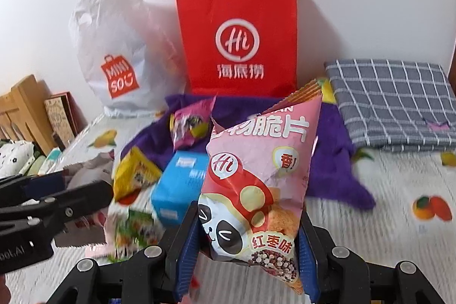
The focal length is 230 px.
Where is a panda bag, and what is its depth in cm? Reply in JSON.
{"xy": [257, 173], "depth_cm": 9.2}
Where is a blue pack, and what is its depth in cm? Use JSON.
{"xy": [177, 188], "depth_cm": 25.6}
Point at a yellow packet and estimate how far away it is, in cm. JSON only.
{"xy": [135, 173], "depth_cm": 31.3}
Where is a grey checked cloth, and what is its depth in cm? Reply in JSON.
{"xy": [397, 106], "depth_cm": 41.1}
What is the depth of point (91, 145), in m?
0.432
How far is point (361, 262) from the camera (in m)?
0.067
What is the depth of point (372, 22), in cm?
42.5
